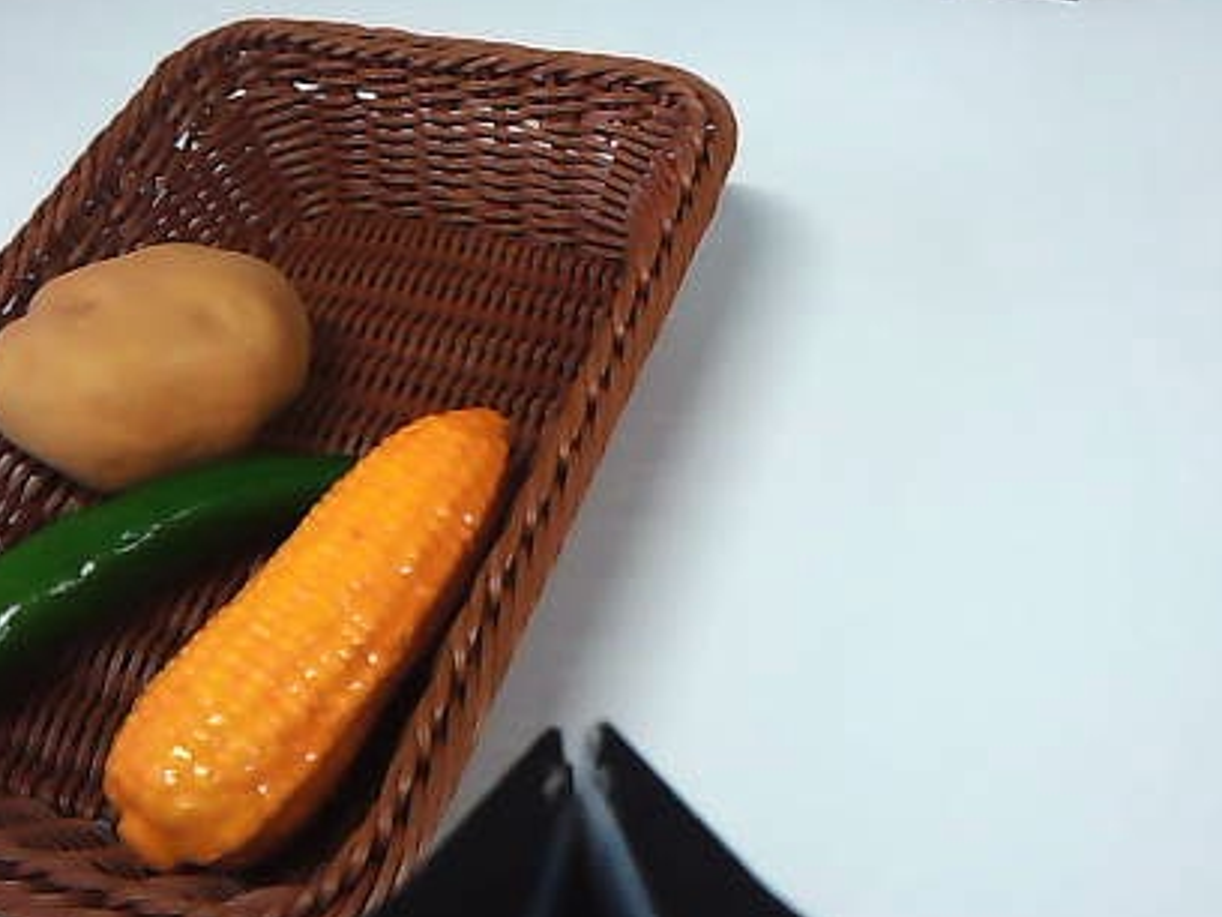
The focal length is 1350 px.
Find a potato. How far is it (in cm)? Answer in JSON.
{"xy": [145, 358], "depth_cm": 35.8}
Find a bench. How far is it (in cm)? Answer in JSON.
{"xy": [1034, 570], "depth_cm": 37.8}
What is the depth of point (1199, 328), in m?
0.43
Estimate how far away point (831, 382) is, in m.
0.43
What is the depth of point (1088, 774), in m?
0.34
